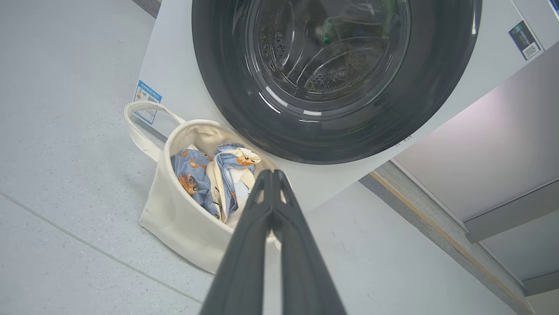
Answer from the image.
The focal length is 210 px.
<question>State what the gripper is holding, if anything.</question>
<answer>The gripper does not appear to be holding anything; its tips are in front of the fabric container.</answer>
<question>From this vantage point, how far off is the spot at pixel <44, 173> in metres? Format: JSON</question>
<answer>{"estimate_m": 0.420}</answer>
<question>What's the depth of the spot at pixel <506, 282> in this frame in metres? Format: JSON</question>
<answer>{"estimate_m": 1.648}</answer>
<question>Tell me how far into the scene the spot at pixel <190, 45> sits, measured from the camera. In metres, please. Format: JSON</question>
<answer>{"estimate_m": 0.456}</answer>
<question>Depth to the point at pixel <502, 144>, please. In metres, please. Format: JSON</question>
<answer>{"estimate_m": 1.359}</answer>
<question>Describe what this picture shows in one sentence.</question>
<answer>A dark gripper reaches toward a cream fabric basket holding blue and cream patterned cloth, in front of a white front-loading washing machine with a dark round door.</answer>
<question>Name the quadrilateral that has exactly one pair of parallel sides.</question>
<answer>A trapezoid (trapezium in British English)</answer>
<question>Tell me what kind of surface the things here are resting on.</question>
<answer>They are on a pale grey floor with thin seam lines.</answer>
